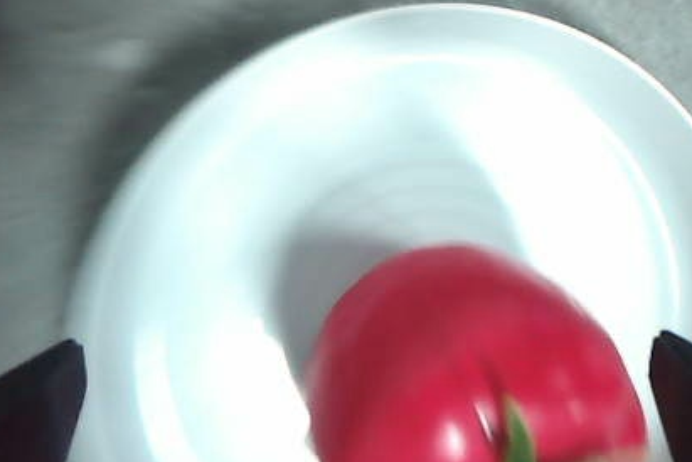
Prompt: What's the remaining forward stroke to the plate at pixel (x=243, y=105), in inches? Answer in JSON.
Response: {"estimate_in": 3.1}

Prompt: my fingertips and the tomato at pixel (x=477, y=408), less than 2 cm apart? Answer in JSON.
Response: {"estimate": false}

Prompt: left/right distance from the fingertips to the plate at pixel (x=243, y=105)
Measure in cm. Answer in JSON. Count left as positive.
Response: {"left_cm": 3.3}

